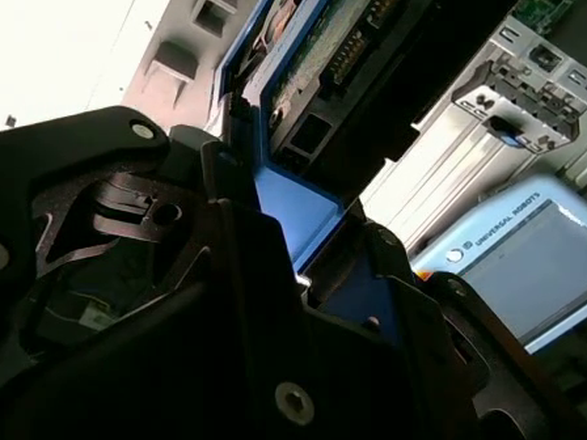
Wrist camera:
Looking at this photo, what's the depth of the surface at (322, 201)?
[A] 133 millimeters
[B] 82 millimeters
[A]
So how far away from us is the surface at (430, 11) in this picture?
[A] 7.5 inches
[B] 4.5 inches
[B]
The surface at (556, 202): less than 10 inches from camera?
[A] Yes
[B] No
[B]
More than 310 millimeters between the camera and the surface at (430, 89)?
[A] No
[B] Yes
[A]
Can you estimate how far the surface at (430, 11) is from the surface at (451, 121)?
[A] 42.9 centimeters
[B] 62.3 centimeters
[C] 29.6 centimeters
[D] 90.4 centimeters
[A]
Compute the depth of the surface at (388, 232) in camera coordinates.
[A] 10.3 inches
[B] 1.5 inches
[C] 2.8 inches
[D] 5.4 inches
[D]
